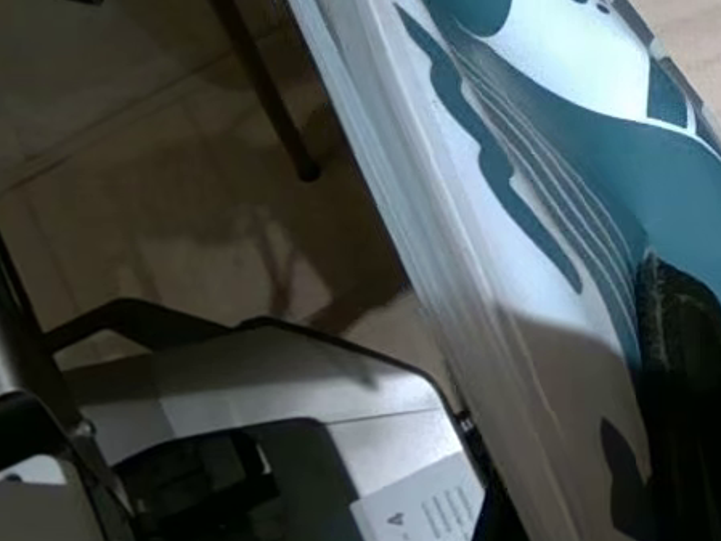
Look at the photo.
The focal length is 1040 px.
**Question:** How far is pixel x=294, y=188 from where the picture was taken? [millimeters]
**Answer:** The camera is 1166 millimeters from pixel x=294, y=188.

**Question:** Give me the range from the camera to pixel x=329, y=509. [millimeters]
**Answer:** It's roughly 818 millimeters from the lens.

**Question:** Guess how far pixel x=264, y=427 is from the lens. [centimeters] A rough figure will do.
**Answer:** About 85 centimeters.

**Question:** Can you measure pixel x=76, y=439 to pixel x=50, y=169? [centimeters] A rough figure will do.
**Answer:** Best guess: 75 centimeters.

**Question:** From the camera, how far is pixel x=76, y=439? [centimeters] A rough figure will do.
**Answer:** The camera is 55 centimeters from pixel x=76, y=439.

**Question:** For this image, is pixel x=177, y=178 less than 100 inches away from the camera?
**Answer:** Yes.

